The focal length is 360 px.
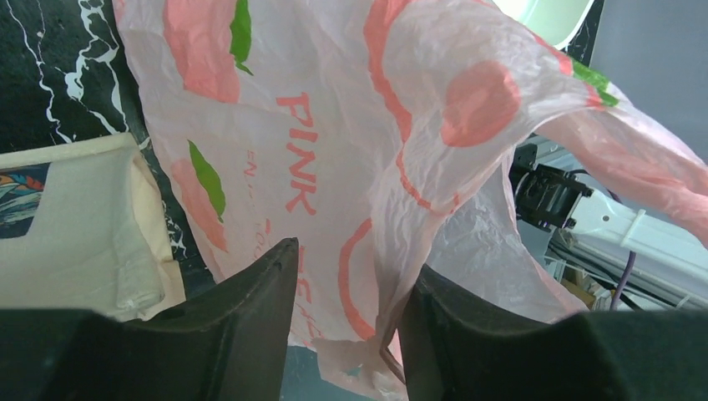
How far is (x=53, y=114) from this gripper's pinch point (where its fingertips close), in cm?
27.7

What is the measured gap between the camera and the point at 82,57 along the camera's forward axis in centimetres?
27.4

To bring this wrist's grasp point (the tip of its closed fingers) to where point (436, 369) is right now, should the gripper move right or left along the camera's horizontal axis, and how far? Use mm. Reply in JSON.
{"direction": "right", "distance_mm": 21}

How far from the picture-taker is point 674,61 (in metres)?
0.583

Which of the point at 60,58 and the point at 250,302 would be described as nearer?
the point at 250,302

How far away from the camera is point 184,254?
1.249ft

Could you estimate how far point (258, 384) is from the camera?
0.295 ft

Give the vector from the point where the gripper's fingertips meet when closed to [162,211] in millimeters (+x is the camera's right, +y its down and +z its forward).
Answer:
(-175, -10, 195)

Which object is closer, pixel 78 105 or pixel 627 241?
pixel 78 105

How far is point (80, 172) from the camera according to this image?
24.4 centimetres

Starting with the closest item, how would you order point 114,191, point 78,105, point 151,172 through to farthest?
1. point 114,191
2. point 78,105
3. point 151,172

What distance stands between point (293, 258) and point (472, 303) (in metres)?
0.075

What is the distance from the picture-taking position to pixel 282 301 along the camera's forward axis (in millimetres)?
121

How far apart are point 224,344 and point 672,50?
802 millimetres

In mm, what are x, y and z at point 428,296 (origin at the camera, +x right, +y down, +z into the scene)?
(20, 22, 87)

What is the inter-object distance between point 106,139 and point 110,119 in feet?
0.061

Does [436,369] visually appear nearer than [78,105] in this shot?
Yes

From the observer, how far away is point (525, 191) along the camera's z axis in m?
0.511

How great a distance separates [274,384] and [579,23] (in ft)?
1.773

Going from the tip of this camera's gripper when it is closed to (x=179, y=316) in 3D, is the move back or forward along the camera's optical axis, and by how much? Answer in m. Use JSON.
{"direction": "back", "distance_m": 0.078}

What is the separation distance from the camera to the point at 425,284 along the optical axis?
9.7cm

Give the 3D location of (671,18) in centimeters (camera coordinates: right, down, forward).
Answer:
(51.6, -29.5, 56.8)

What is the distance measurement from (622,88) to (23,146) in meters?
0.864

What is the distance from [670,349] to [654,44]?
0.795 meters

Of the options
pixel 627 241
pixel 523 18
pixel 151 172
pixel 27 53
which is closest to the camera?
pixel 27 53

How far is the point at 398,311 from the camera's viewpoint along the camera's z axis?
4.50 inches

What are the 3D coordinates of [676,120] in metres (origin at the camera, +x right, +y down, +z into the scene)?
(0.558, -0.141, 0.604)
